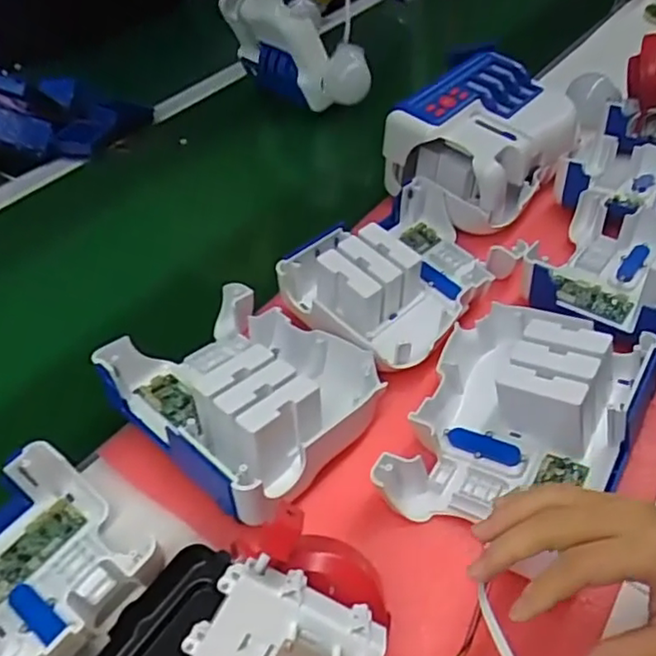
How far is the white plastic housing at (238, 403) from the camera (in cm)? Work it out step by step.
Endpoints: (125, 335), (295, 498)
True span ≈ 17.4 cm
Span in the image = √((295 - 125)² + (498 - 335)²) = 236 px
Focal length ≈ 610 px
Distance = focal length · true span / span in the image = 610 · 17.4 / 236 = 45.0 cm
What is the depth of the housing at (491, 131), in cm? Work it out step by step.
Endpoints: (503, 55), (394, 196)
True span ≈ 18.2 cm
Span in the image = √((503 - 394)² + (196 - 55)²) = 178 px
Distance = focal length · true span / span in the image = 610 · 18.2 / 178 = 62.4 cm
